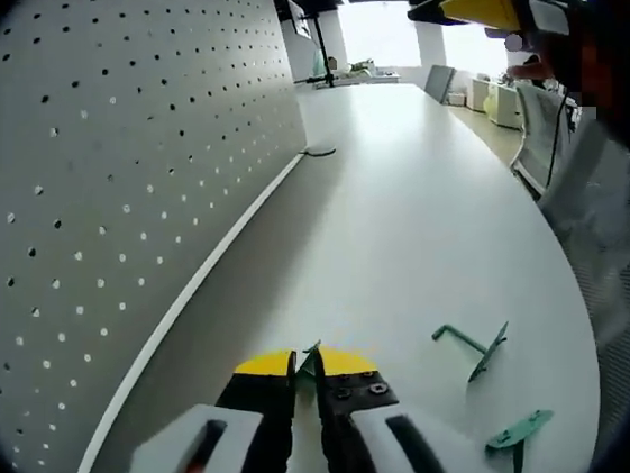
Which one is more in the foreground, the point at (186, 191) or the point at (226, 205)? The point at (186, 191).
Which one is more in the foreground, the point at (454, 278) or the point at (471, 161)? The point at (454, 278).
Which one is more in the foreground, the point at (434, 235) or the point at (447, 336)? The point at (447, 336).
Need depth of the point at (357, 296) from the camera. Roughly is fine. 168 mm.
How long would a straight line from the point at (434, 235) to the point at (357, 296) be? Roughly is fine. 96 mm.
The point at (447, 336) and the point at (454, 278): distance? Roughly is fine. 52 mm.
